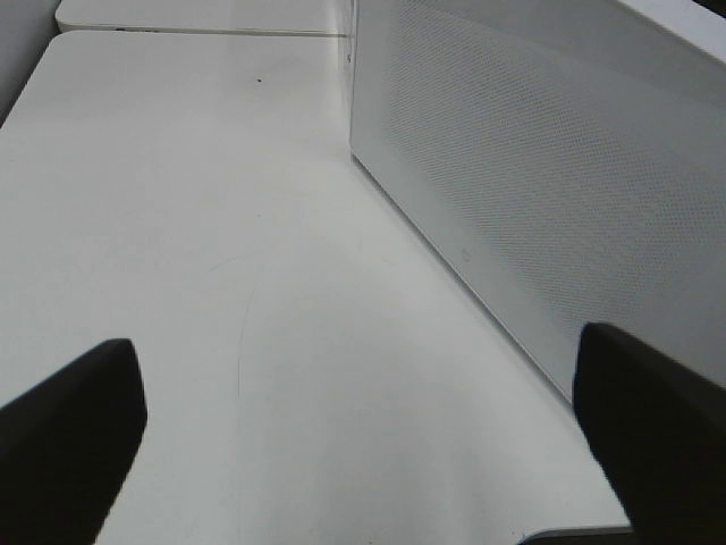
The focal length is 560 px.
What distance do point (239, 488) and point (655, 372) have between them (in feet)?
0.986

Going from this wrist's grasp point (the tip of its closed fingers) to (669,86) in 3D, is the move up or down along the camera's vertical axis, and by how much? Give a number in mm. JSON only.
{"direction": "up", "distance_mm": 101}

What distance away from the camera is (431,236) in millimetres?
469

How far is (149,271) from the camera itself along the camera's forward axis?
1.454ft

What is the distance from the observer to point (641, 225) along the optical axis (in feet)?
0.926

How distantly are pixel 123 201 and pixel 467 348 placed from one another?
0.318 metres

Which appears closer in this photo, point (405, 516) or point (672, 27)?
point (672, 27)

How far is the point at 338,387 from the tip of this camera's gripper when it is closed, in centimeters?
27.4

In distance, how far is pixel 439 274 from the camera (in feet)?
1.500

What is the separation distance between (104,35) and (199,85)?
15.7 cm

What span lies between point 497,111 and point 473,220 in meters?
0.089

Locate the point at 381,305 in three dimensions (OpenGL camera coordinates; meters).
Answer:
(0.016, -0.045, -0.433)

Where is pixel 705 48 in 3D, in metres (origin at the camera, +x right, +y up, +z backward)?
(0.138, 0.080, -0.227)

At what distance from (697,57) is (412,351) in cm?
25.5

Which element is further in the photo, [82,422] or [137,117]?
[137,117]

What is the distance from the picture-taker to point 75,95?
0.588 meters

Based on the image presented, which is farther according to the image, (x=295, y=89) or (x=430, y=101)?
(x=295, y=89)

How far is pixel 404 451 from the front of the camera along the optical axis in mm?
360

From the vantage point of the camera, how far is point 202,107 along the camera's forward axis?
1.928 feet

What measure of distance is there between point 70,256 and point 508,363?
0.349 meters

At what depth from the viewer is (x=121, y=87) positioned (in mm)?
601

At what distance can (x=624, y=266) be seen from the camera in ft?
0.987

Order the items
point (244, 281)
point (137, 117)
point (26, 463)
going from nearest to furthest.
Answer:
1. point (26, 463)
2. point (244, 281)
3. point (137, 117)

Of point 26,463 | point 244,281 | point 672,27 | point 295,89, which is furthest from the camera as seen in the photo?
point 295,89

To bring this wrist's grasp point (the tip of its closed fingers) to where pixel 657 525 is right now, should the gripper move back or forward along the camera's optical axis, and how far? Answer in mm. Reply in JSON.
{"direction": "back", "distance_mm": 26}

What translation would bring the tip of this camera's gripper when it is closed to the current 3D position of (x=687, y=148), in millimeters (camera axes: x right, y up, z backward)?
(143, 75, -126)

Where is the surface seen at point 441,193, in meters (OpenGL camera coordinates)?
(0.062, 0.041, -0.428)
